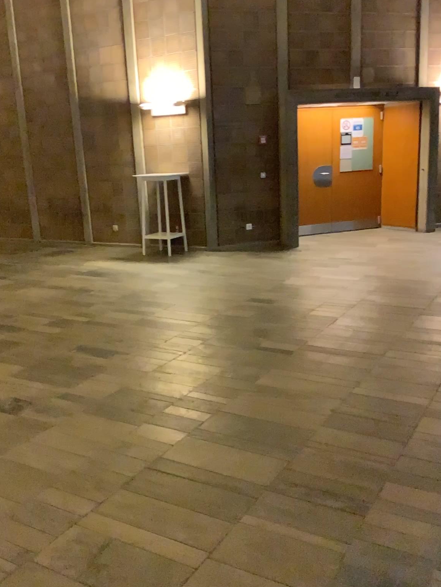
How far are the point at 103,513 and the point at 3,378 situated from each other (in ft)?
6.38

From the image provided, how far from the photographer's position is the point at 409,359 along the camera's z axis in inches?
167

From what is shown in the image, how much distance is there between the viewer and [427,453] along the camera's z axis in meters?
3.00

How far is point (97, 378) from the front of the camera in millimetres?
4117

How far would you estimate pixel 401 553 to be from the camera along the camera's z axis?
89.3 inches

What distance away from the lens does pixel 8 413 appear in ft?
11.9

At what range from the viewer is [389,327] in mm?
4919

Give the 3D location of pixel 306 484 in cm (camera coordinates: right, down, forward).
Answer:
(39, 87, 276)

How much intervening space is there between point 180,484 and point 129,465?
0.33 metres

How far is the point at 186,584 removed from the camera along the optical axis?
7.06ft

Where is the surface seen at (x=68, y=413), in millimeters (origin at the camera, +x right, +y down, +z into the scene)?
(-900, 714, 3589)

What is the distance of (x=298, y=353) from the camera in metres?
4.48

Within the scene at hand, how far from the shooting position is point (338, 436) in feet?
10.5

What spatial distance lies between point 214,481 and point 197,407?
0.84 m

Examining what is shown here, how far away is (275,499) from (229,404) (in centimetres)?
104

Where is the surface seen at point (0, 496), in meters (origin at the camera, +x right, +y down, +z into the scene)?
(-1.00, 0.92, 2.73)
